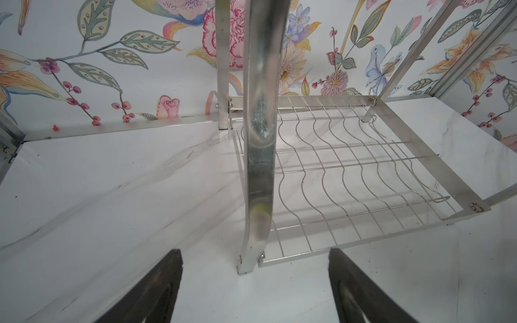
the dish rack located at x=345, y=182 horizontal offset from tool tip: right by 0.177 metres
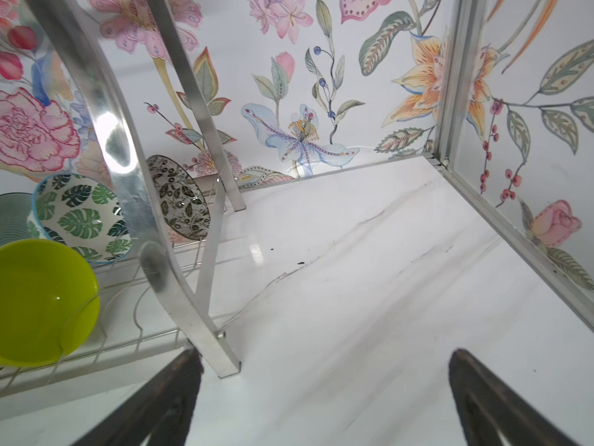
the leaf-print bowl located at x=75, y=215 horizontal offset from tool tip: left by 0.341 metres
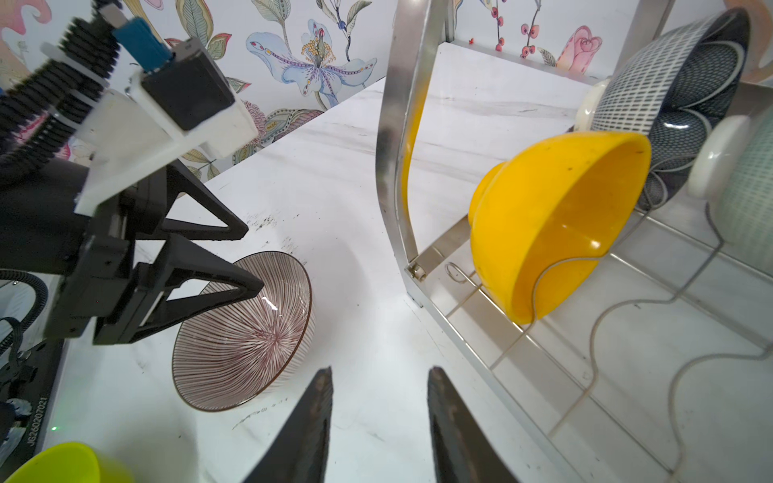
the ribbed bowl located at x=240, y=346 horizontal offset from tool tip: left by 0.119 metres
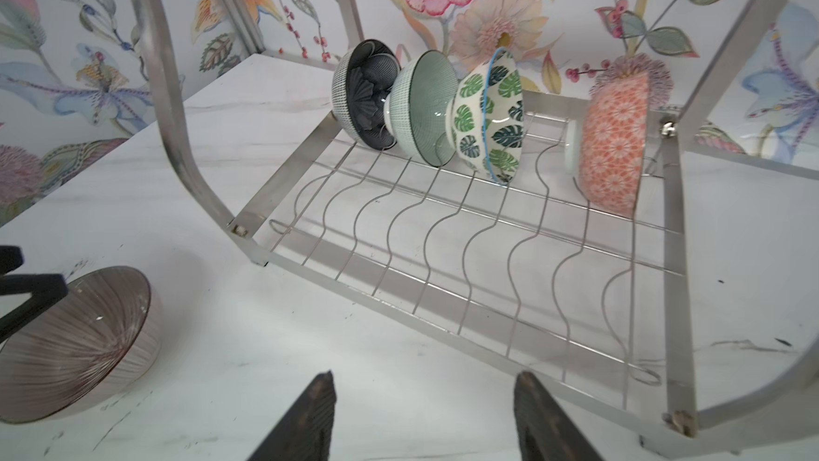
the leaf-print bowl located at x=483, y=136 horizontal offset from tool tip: right by 0.056 metres
